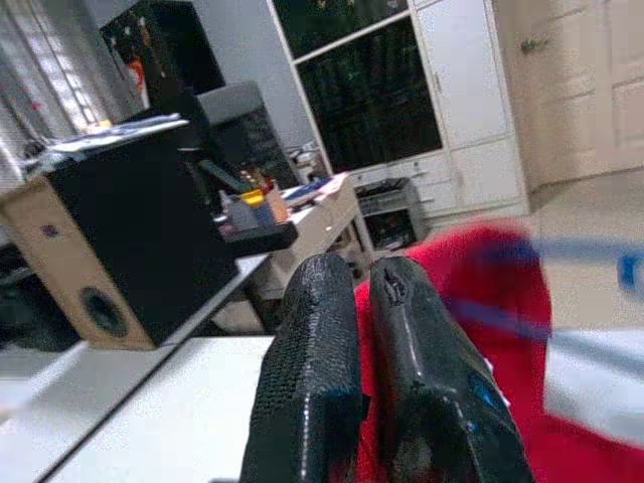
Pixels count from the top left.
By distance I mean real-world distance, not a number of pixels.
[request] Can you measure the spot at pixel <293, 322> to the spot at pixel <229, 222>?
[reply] 1.053 metres
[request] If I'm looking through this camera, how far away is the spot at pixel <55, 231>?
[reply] 0.691 metres
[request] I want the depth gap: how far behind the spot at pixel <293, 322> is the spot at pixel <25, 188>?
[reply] 0.600 metres
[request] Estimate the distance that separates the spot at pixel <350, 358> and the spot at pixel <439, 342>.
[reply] 0.014 metres
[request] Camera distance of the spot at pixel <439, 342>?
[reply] 0.063 metres
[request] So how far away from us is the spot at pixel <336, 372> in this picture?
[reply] 0.058 metres
